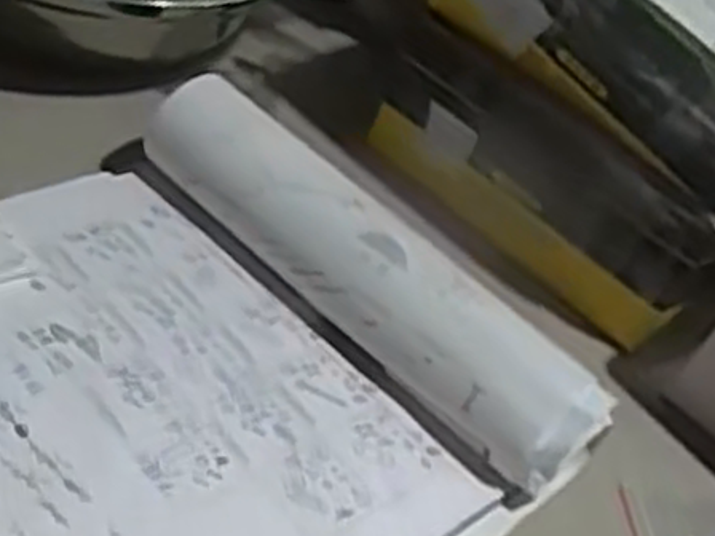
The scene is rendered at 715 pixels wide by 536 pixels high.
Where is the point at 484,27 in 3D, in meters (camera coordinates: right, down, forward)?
(0.057, -0.113, 0.547)

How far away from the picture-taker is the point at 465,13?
0.552 meters

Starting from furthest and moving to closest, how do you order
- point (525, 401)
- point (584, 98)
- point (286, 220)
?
point (584, 98) > point (286, 220) > point (525, 401)

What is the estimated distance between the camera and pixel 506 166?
560 millimetres

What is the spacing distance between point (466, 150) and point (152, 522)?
0.907ft

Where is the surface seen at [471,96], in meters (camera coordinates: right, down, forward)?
(0.053, -0.084, 0.565)

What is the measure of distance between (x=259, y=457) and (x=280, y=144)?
0.145 meters

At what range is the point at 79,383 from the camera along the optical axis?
409mm

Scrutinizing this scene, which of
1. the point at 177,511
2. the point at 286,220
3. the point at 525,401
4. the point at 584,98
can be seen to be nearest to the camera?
the point at 177,511

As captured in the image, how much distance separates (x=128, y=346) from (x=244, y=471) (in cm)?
7.0

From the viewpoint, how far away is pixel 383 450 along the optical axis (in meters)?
0.427

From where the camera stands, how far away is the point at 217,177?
0.484 meters

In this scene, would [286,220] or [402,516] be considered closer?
[402,516]

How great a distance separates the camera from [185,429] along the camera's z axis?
40.8cm

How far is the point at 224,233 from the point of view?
0.480 m

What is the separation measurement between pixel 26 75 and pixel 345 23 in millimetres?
218

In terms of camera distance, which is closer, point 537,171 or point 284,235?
point 284,235

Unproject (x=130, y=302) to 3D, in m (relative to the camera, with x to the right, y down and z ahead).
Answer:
(-0.092, 0.014, 0.446)

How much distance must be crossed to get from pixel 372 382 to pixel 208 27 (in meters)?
0.242

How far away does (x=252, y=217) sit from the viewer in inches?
18.65

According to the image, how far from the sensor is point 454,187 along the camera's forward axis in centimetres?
58.5

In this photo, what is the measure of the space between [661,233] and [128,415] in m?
0.244
